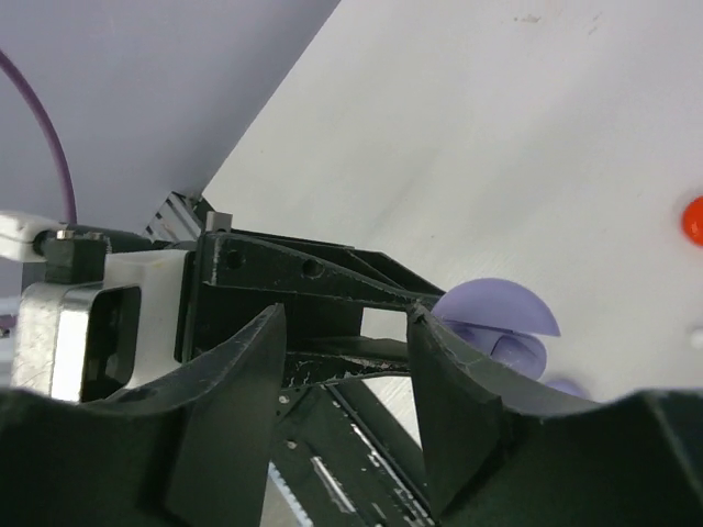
What is the depth value of the spot at (345, 231)? A rough figure will do. Reply in plain English.
Its depth is about 53 cm.
I need the actual distance from the spot at (182, 19) to the spot at (666, 279), not the on-screen one. A rough figure will do. Reply in plain English.
Roughly 62 cm.
which one is more distant the spot at (666, 279) or the spot at (452, 286)
Reply in plain English.
That's the spot at (452, 286).
What depth does the camera see the spot at (413, 317) at? A rough figure will do. Reply in plain English.
The depth is 13 cm.
Report the depth value at the spot at (378, 429). A rough figure will do. Reply in plain English.
I'd say 47 cm.
Which sits closer to the camera, the spot at (182, 19) or the spot at (244, 370), in this frame? Reply in plain English.
The spot at (244, 370) is closer to the camera.
